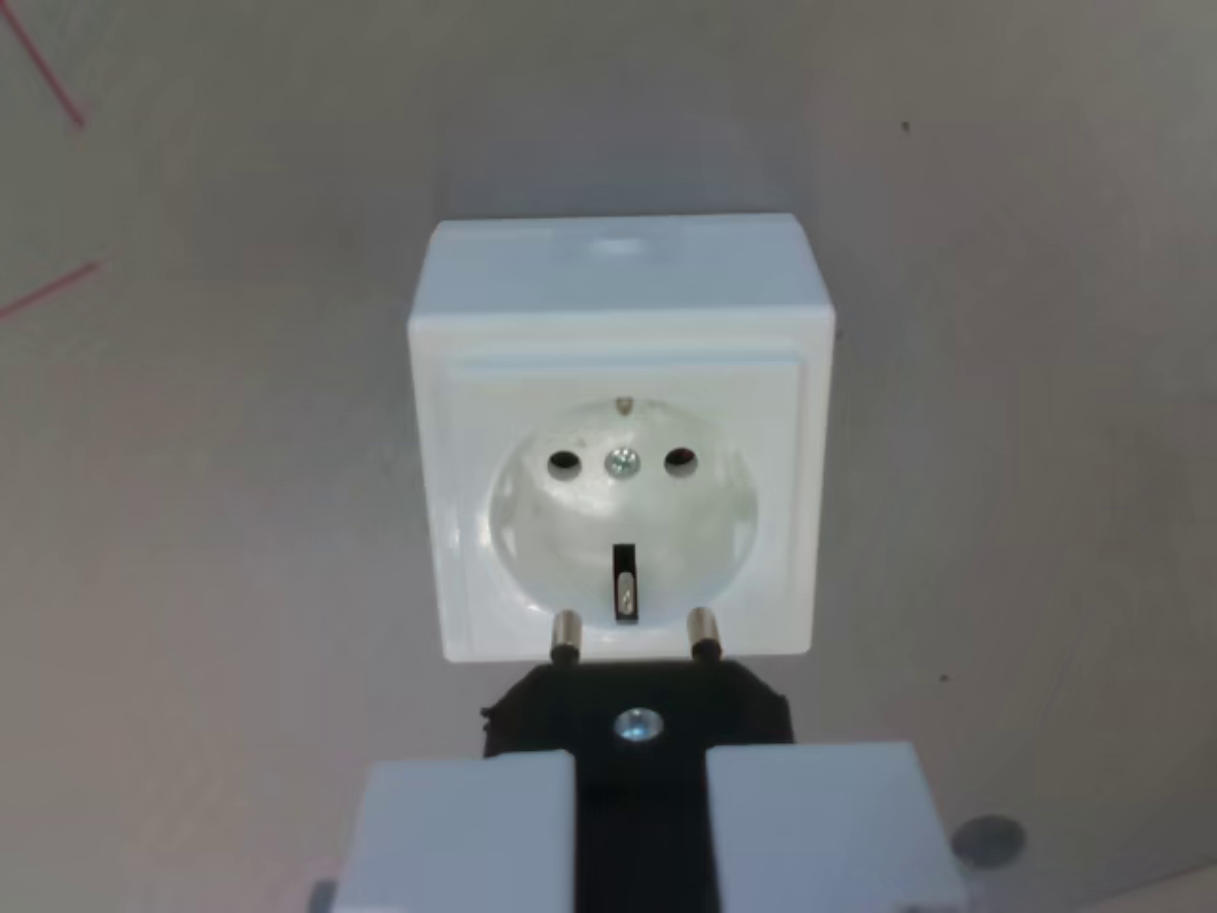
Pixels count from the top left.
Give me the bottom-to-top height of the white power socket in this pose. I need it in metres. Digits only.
0.053
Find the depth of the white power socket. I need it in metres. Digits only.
0.181
